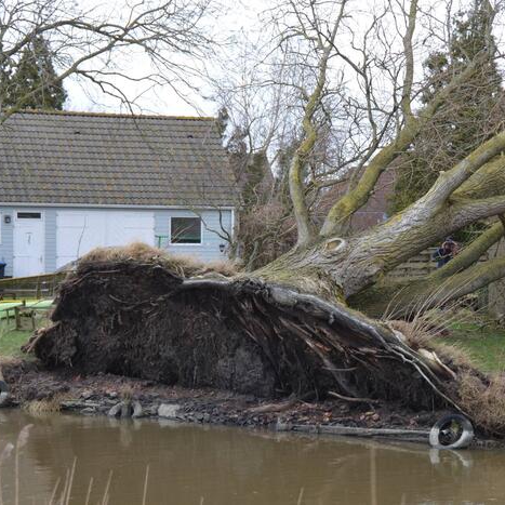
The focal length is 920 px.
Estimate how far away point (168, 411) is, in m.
11.89
